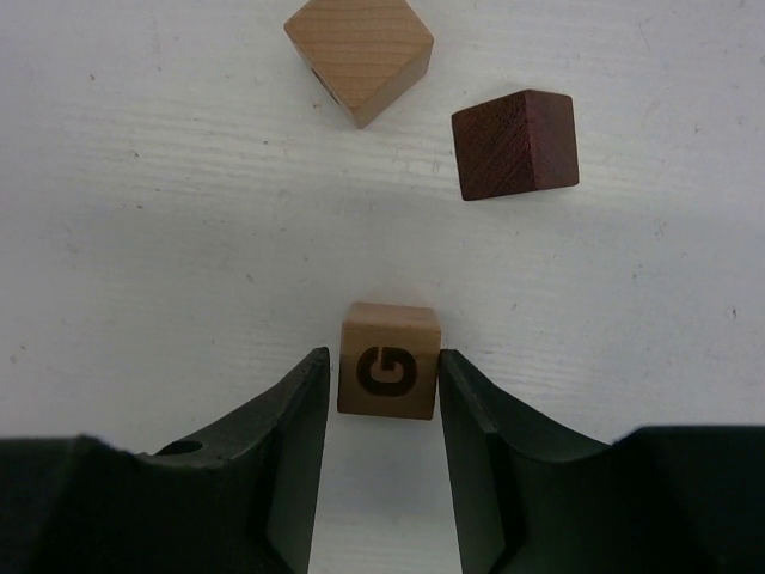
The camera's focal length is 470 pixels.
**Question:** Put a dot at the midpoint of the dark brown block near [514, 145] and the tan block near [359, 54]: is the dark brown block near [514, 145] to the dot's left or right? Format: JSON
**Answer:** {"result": "right"}

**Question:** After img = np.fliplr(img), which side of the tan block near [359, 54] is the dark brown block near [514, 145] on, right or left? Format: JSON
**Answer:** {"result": "left"}

